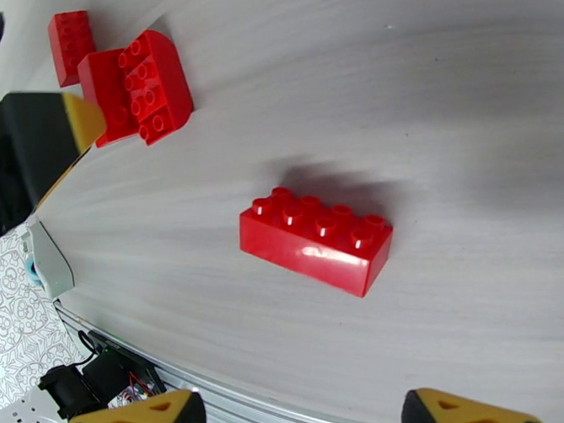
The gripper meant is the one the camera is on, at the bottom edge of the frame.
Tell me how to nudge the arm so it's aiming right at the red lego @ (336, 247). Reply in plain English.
0.009 m to the right and 0.016 m up to line up with the red lego @ (336, 247).
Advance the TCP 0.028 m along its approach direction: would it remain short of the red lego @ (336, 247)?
Yes.
